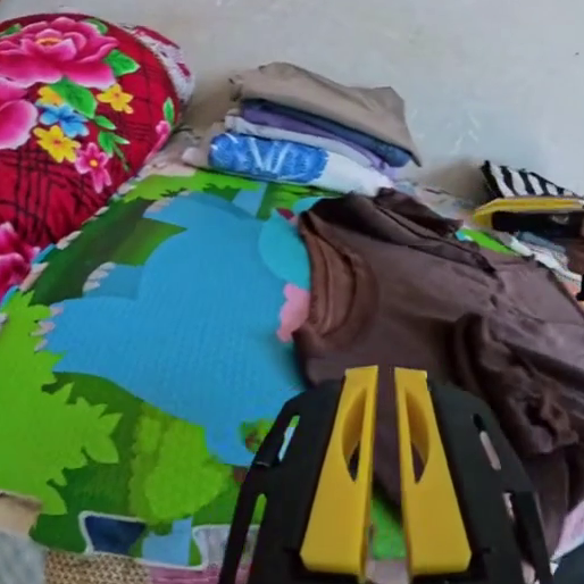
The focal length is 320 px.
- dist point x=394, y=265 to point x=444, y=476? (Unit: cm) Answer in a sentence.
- distance from point x=394, y=265 to point x=444, y=476 is roughly 44.1 cm
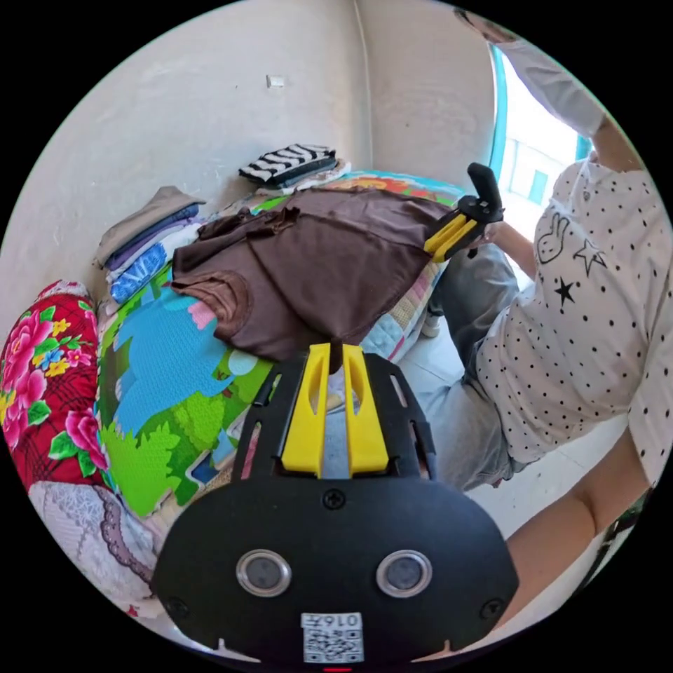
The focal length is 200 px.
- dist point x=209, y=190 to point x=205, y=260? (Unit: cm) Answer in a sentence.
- distance from point x=209, y=190 to point x=205, y=260 is roughly 73.3 cm
